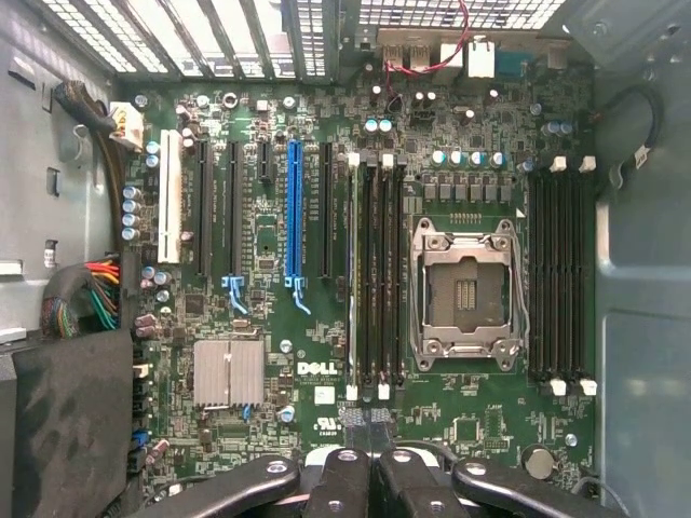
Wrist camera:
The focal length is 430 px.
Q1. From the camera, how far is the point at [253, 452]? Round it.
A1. Approximately 29cm

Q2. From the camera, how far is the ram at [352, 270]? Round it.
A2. Approximately 29cm

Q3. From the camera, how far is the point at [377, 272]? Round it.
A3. Approximately 29cm

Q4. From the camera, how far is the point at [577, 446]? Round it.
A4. Approximately 30cm

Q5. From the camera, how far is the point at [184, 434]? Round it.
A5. Approximately 29cm

